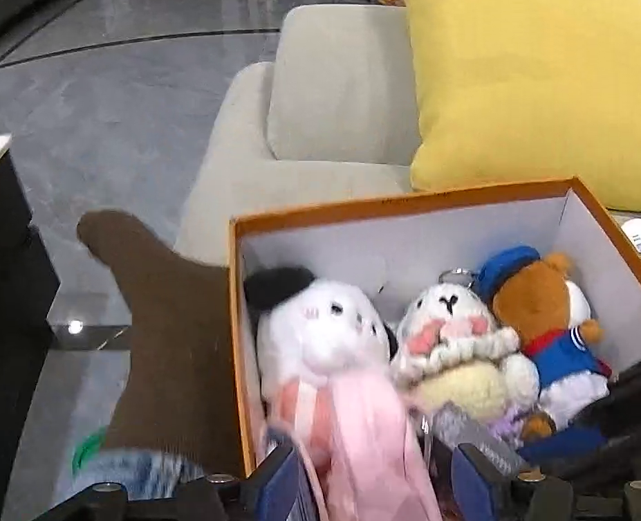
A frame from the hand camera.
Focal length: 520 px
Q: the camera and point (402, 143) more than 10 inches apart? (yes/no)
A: Yes.
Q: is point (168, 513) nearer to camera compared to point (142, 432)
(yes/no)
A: Yes.
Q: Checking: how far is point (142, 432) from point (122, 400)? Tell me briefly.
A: Around 1.8 inches.
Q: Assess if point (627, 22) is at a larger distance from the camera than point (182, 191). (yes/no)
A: No.
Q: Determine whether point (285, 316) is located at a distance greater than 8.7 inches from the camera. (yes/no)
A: Yes.
